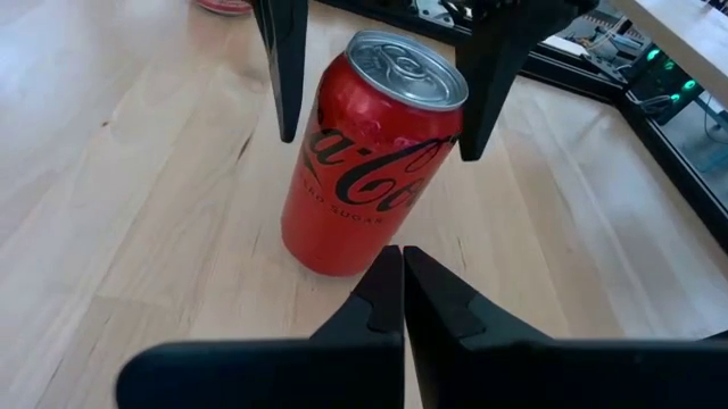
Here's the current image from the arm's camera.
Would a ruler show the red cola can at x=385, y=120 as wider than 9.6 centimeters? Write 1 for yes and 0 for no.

0

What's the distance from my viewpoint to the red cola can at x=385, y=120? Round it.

13 centimeters

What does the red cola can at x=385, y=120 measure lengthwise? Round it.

12 centimeters

